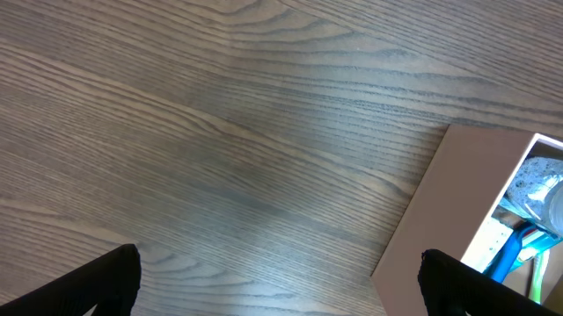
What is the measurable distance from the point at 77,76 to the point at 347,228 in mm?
322

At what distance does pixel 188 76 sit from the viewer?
0.28 m

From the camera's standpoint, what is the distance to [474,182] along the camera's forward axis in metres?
0.21

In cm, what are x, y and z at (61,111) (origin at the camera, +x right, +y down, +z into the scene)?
(-23.3, -5.0, 29.7)

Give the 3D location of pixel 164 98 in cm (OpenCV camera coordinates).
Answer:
(-12.0, -6.1, 29.0)

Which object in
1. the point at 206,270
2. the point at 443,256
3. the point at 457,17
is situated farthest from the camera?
the point at 206,270

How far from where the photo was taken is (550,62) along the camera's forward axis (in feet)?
0.88

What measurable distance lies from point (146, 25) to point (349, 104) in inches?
8.45

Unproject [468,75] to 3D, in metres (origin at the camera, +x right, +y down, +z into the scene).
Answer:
(0.179, -0.081, 0.273)

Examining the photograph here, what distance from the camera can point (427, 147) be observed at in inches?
11.30

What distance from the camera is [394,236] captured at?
30.2 cm

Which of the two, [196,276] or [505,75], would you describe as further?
[196,276]

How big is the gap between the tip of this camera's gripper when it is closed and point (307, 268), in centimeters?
23.9

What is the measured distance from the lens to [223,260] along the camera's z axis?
12.55 inches

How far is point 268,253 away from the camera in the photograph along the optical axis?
31.5 centimetres

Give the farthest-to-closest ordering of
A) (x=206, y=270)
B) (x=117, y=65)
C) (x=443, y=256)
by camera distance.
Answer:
(x=206, y=270), (x=117, y=65), (x=443, y=256)

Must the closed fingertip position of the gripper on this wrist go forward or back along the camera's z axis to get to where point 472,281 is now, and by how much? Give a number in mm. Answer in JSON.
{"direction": "back", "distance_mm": 25}

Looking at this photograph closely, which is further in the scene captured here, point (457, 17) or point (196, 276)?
point (196, 276)

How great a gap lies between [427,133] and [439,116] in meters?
0.02

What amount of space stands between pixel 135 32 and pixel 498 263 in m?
0.42

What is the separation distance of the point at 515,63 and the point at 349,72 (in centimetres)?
15.7

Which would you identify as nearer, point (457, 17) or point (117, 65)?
point (457, 17)

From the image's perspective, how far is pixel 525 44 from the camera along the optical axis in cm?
26.6

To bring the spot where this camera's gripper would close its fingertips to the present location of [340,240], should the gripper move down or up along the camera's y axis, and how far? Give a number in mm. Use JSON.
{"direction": "down", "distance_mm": 55}

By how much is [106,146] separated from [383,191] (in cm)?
29.7

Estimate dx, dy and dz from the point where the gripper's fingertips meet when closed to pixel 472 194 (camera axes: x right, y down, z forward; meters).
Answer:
(0.142, -0.007, 0.115)

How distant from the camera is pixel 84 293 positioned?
0.07 meters
